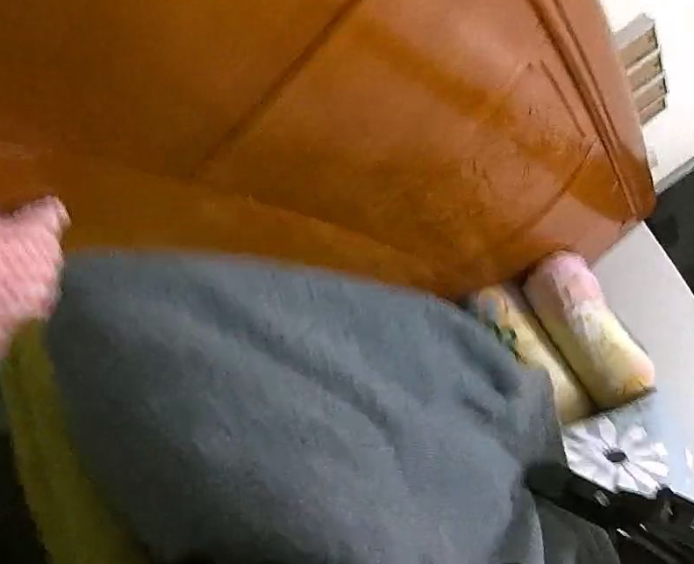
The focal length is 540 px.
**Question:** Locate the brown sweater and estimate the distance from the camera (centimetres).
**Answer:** Can't see any brown sweater.

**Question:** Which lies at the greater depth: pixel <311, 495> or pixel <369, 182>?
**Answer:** Pixel <369, 182>.

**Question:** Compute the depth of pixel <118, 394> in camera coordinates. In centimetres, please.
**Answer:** 11.0 cm.

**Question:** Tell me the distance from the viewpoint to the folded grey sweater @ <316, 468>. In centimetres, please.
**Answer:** 10.9 cm.

